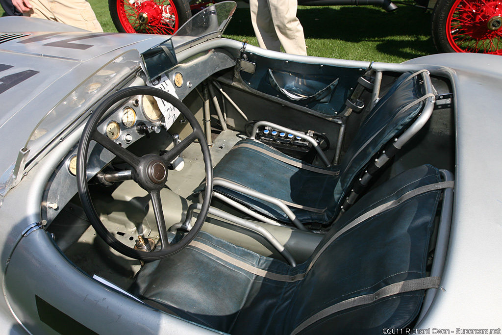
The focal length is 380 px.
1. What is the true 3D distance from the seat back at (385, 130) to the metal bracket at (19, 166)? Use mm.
831 millimetres.
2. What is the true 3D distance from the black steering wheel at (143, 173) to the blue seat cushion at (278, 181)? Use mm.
489 millimetres.
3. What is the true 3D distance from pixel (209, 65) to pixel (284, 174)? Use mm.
465 millimetres.
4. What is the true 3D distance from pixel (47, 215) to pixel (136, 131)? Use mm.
316 millimetres.
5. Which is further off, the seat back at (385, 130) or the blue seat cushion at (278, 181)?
The blue seat cushion.
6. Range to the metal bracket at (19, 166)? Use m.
0.827 metres.
